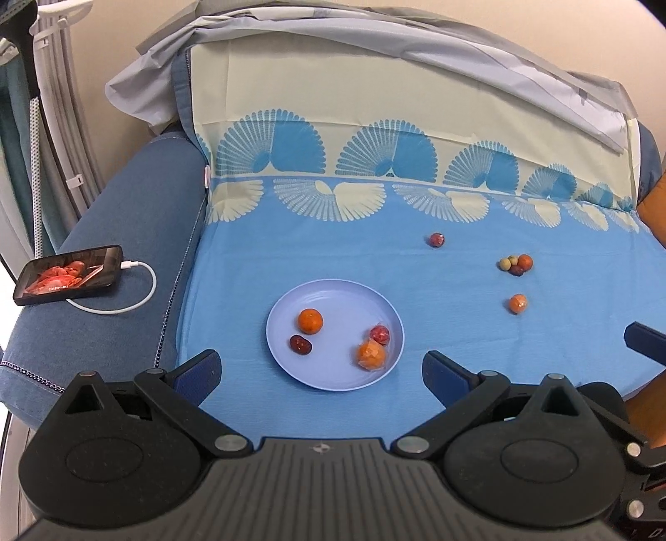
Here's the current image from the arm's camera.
Question: what depth is the pale blue plate at [333, 298] at
Answer: approx. 50.3 cm

Question: The spot at [388, 126] or the phone at [69, 280]: which one is nearer the camera?
Answer: the phone at [69, 280]

Question: Compute the depth of the spot at [271, 66] in camera coordinates.
Answer: approx. 57.8 cm

Question: Find the real distance, not the image one, between the pale blue plate at [333, 298] and the single orange at [517, 303].
Answer: approx. 33.9 cm

Question: Checking: how far is the dark red date at [300, 344] from my camera right now?
Answer: approx. 42.5 cm

Question: Let me know how far beyond the wrapped red fruit at [380, 334] the patterned backrest at [396, 137] sits along the viewing direction.
Answer: approx. 27.2 cm

